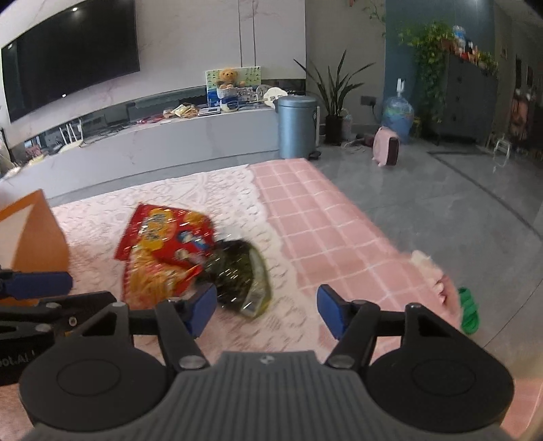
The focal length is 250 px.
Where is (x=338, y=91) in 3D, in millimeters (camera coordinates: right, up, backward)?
(514, 997, -1594)

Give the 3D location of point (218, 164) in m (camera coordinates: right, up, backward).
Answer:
(-0.309, 0.409, -1.547)

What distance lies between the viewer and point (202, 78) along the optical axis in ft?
4.866

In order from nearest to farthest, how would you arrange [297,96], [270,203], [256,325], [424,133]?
[256,325] < [270,203] < [297,96] < [424,133]

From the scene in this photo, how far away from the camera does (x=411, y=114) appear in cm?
172.6

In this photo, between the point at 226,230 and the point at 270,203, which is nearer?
the point at 226,230

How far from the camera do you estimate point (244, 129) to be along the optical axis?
5.041ft

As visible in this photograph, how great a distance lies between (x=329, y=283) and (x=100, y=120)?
189.9 cm

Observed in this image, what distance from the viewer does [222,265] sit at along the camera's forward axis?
25.5 centimetres

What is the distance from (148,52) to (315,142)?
50.92 inches

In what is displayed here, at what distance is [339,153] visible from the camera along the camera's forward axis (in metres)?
1.632

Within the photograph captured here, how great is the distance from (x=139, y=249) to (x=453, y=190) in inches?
64.85

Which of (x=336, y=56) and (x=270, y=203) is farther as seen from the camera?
(x=336, y=56)

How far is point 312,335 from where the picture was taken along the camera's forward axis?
217mm

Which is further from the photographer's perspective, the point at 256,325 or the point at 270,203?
the point at 270,203

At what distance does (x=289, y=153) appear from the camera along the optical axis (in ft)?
5.034

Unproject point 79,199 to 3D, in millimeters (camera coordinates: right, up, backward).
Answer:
(-1209, 191, -1302)

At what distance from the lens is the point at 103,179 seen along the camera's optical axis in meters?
1.446

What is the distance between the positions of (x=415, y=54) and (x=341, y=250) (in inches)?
97.33

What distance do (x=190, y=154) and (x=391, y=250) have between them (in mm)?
1497

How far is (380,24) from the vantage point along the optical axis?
144.7 centimetres

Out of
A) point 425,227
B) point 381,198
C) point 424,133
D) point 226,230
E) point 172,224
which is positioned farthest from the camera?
point 424,133

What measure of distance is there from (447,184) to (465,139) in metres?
1.545
